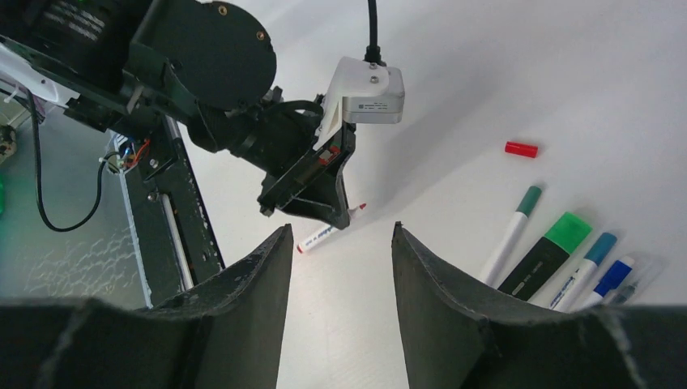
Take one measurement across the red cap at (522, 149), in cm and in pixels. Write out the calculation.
True size ≈ 3.1 cm
Edges: (505, 146), (537, 152)
Size in the image = √((537 − 505)² + (152 − 146)²) = 33 px
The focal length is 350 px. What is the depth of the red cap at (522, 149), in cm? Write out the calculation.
Distance = focal length × true size ÷ size in the image = 350 × 3.1 ÷ 33 = 32.9 cm
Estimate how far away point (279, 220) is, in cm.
44.7
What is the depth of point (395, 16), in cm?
47.8
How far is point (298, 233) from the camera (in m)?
0.43
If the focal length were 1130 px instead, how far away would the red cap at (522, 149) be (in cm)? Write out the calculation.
Distance = focal length × true size ÷ size in the image = 1130 × 3.1 ÷ 33 = 106.2 cm
